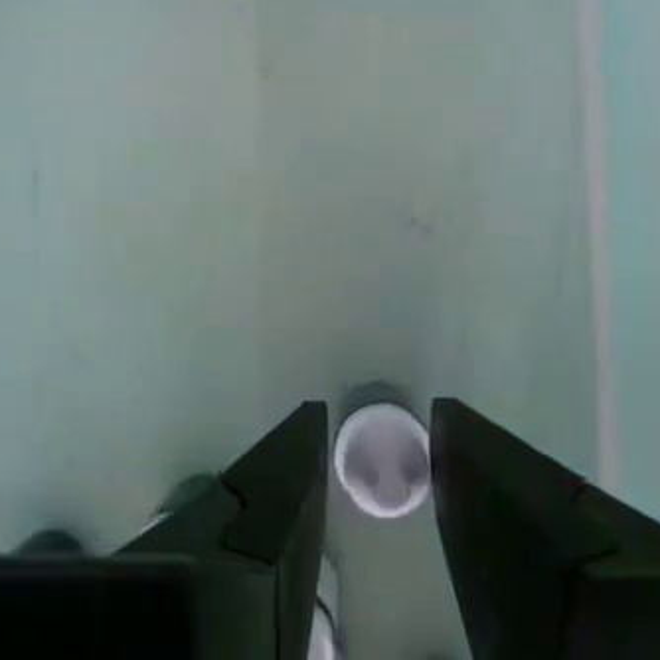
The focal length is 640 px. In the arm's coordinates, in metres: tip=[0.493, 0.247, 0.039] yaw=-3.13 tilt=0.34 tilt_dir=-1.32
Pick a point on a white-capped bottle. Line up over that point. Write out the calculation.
White-capped bottle: pixel (380, 457)
Spot straight below the gripper: (380, 421)
Gap right in the picture ≈ 0.000 m
Gap up in the picture ≈ -0.005 m
Picture right, in the arm's axes = (cos(yaw), sin(yaw)) = (cos(-3.13), sin(-3.13)) = (-1.000, -0.012)
Picture up, in the arm's axes = (-sin(yaw), cos(yaw)) = (0.012, -1.000)
Move = gap right · picture right + gap up · picture up = 0.000 · (-1.000, -0.012) + (-0.005) · (0.012, -1.000) = (0.000, 0.005) m
New position = tip + move = (0.493, 0.247) + (0.000, 0.005) = (0.493, 0.252) m
Distance to move = √(0.000² + 0.005²) = 0.005 m
Already lined up (within 0.02 m)? 0.005 < 0.02, so yes
